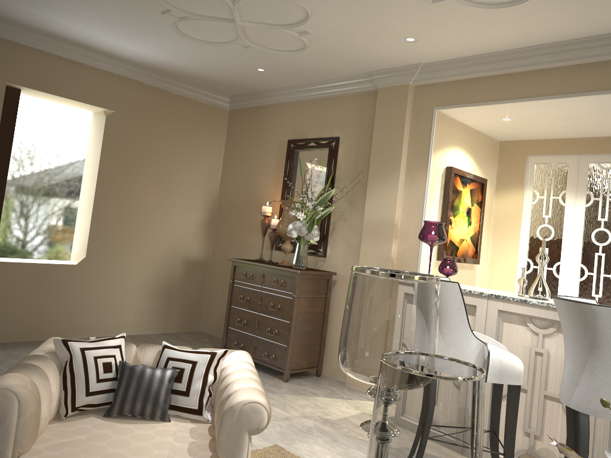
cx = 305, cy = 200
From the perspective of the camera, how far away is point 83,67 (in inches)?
172

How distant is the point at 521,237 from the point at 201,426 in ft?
10.8

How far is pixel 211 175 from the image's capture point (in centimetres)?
532

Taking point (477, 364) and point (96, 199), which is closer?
point (477, 364)

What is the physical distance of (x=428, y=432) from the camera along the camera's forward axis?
1.04 m

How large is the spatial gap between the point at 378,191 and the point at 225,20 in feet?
5.30

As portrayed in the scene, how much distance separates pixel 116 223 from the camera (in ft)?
15.1

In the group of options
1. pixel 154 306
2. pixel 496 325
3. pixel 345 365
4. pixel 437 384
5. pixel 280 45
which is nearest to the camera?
pixel 437 384

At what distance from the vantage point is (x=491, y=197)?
14.7 ft

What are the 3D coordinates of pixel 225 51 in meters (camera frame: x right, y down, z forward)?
(-0.61, -1.13, 3.99)

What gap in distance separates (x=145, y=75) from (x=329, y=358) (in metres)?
2.92

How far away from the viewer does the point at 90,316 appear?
4.48m

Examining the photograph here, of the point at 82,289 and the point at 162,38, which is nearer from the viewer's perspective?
the point at 162,38

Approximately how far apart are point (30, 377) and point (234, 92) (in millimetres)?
3964

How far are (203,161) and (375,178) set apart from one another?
2004 millimetres

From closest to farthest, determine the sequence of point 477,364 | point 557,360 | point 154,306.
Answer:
1. point 477,364
2. point 557,360
3. point 154,306

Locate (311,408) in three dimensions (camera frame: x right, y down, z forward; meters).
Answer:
(0.04, 1.30, 3.30)

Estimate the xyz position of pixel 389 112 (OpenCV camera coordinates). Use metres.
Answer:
(0.63, -0.66, 3.97)

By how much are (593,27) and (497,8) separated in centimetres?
62

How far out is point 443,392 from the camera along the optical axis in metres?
1.05

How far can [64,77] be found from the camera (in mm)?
4253

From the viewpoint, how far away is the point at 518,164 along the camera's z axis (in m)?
4.40

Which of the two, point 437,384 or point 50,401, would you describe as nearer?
point 437,384
